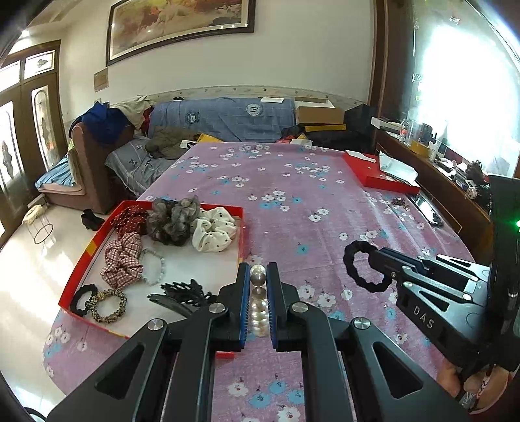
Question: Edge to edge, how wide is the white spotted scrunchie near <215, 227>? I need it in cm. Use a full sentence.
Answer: The estimated width of the white spotted scrunchie near <215, 227> is 7.0 cm.

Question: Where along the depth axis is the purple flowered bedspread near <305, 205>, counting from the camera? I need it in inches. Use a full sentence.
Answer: Measured from the camera, the purple flowered bedspread near <305, 205> is 17.2 in away.

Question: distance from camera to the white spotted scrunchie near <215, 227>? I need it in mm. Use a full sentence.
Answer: Looking through the camera, the white spotted scrunchie near <215, 227> is about 329 mm away.

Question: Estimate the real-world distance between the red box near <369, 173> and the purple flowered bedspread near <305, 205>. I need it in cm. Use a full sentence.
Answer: Measured in 3D, the distance from the red box near <369, 173> to the purple flowered bedspread near <305, 205> is 27.4 cm.

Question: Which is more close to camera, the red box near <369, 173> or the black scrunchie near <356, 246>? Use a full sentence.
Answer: In this photo, of the red box near <369, 173> and the black scrunchie near <356, 246>, the one closer to the camera is the black scrunchie.

